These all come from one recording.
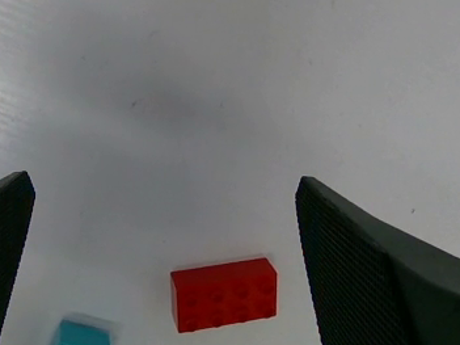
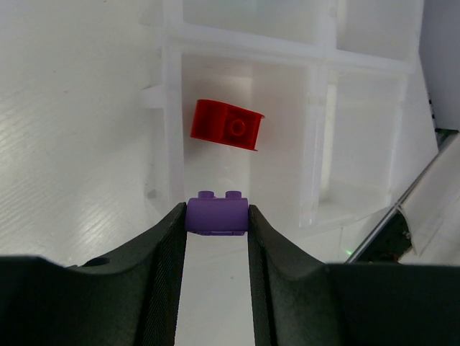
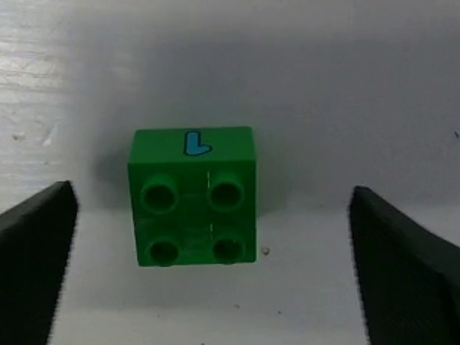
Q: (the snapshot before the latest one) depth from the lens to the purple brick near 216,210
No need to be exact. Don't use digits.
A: fourteen centimetres
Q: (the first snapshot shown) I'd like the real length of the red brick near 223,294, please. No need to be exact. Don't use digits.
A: six centimetres
